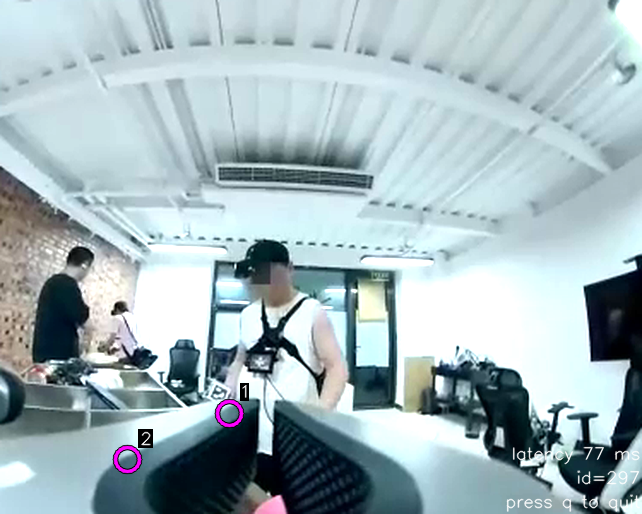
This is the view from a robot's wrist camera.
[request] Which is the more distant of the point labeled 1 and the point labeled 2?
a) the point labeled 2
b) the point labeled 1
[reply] b) the point labeled 1
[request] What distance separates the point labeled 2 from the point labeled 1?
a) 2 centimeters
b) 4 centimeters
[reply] b) 4 centimeters
